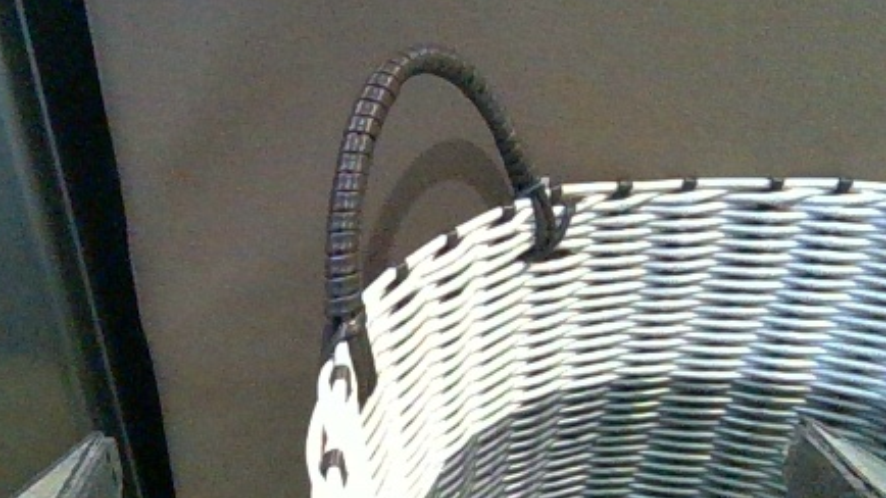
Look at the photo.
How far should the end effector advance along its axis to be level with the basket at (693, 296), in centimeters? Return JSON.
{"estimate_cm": 28.3}
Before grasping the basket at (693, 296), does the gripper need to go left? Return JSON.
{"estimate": false}
